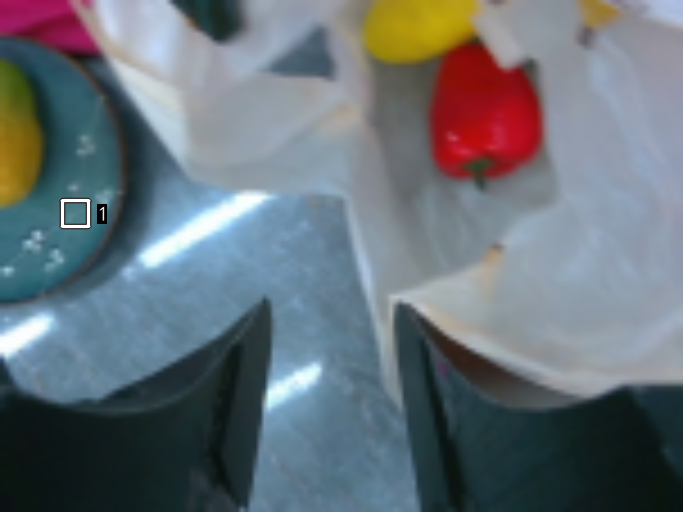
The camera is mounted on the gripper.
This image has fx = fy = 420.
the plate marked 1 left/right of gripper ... Left
